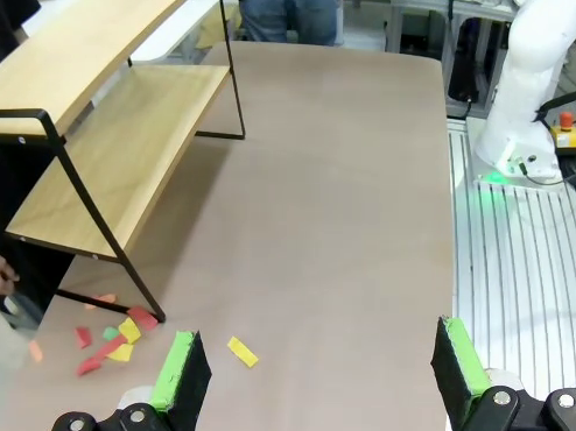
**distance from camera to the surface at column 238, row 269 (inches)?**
24.4in

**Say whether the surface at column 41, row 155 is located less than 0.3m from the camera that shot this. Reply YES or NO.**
NO

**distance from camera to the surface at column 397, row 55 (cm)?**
101.1cm

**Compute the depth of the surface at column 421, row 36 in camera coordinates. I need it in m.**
2.375m

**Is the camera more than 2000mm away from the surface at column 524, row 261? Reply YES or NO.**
NO

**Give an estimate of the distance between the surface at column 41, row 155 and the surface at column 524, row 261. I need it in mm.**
996mm

